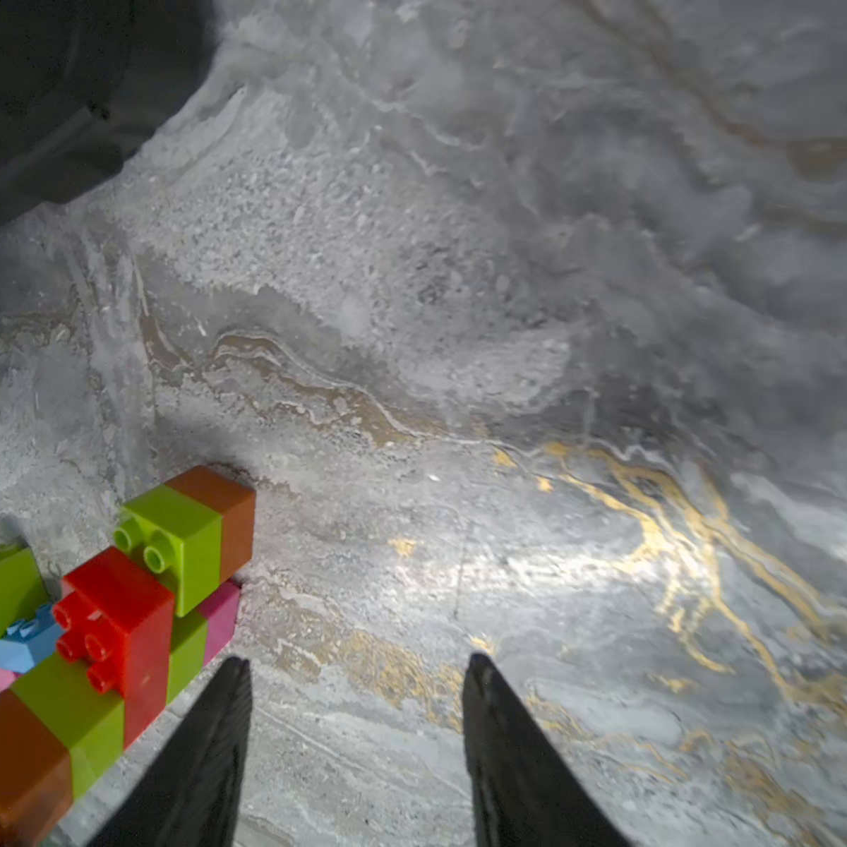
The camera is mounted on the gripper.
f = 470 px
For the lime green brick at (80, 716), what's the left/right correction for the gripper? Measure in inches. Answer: Left by 4 inches
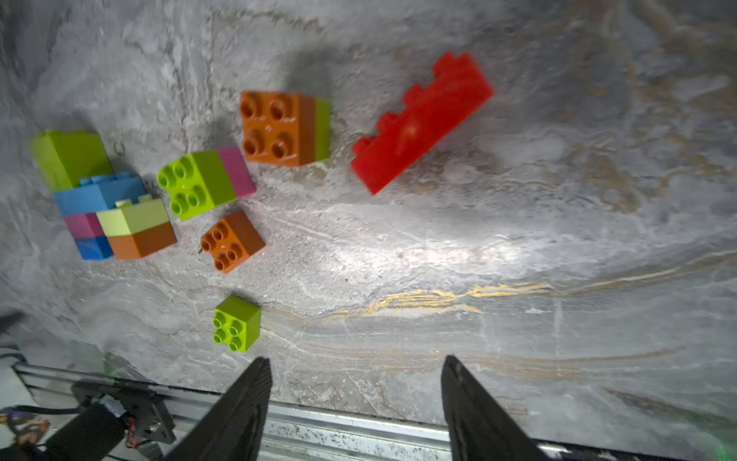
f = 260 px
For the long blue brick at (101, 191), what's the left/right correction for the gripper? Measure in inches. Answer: Left by 8 inches
